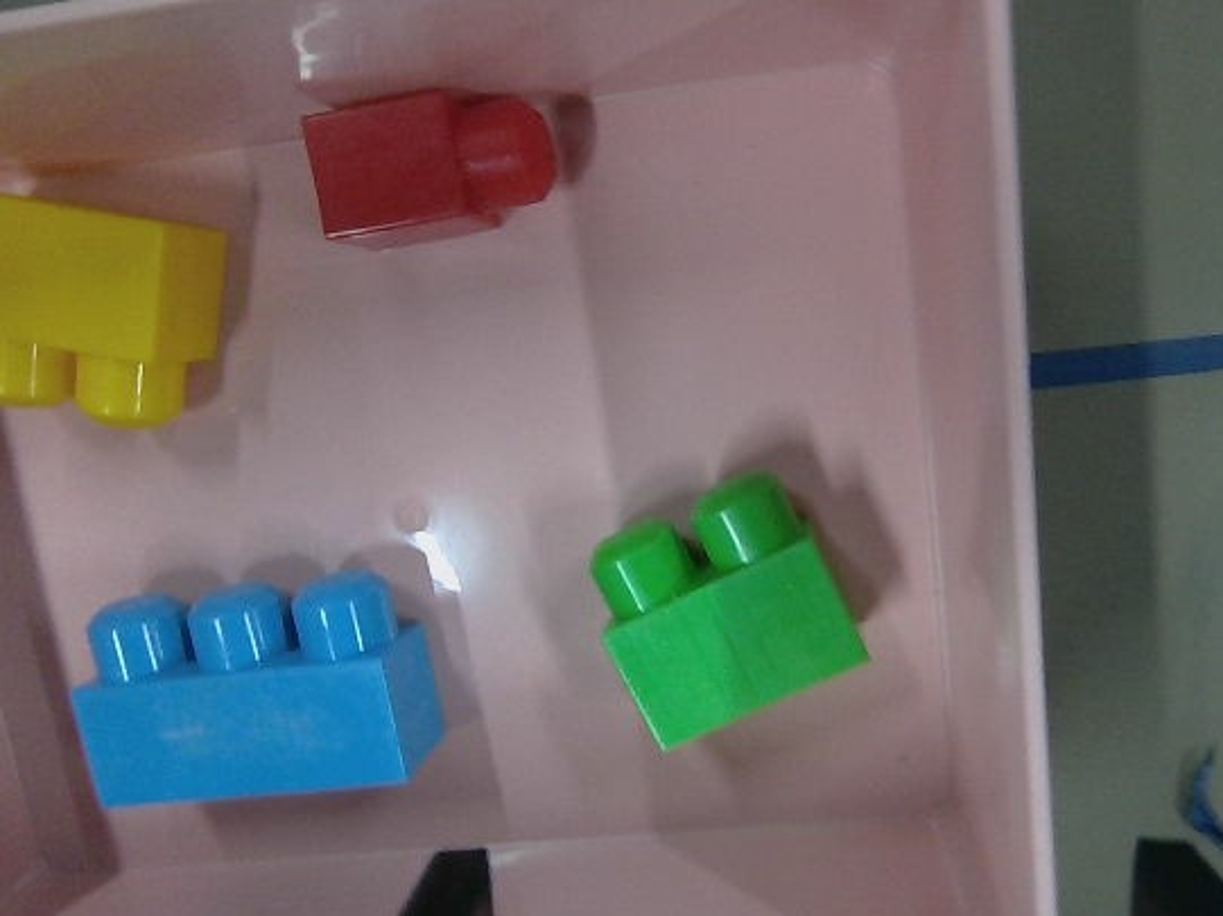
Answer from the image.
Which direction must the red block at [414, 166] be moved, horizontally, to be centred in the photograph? right
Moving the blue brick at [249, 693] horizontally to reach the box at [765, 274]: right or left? right
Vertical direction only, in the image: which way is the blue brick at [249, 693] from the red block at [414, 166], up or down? down
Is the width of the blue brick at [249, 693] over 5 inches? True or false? false
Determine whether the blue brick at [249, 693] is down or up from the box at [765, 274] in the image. down
